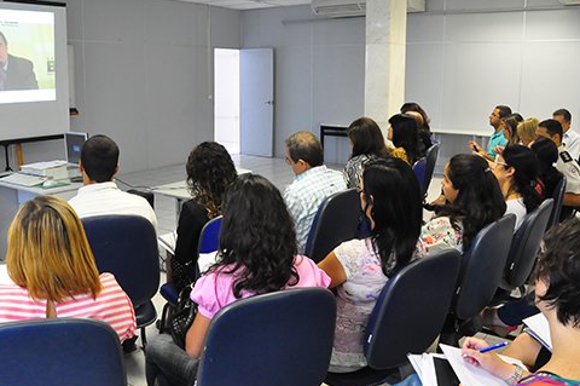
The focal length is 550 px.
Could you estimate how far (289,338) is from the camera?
1669mm

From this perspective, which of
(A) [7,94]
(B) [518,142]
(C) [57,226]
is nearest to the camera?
(C) [57,226]

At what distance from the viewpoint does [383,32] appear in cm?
660

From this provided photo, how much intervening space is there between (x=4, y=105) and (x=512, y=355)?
6.82 metres

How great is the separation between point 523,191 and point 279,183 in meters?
5.03

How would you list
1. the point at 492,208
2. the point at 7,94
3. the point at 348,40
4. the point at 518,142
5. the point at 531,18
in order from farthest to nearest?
the point at 348,40 > the point at 531,18 > the point at 7,94 > the point at 518,142 > the point at 492,208

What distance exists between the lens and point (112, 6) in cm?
827

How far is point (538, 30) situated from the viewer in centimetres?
828

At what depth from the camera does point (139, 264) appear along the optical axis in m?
2.64

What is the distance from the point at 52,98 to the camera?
7361mm

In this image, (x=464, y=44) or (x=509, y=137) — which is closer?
(x=509, y=137)

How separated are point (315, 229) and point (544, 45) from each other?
6.82 meters

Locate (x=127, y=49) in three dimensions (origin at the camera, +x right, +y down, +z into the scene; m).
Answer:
(-2.61, -2.31, 8.64)

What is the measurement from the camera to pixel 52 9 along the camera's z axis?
710cm

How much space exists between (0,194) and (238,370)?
159 inches

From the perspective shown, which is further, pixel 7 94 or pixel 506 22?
pixel 506 22

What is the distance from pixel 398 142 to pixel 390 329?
3.38 m

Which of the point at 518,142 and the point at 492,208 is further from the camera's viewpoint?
the point at 518,142

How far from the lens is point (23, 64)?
6898 millimetres

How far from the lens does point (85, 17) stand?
7893mm

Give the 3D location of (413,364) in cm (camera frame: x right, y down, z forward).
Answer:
(37, 52, 170)

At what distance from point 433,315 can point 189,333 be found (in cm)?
97

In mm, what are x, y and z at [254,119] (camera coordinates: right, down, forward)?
(-732, -1509, 11148)
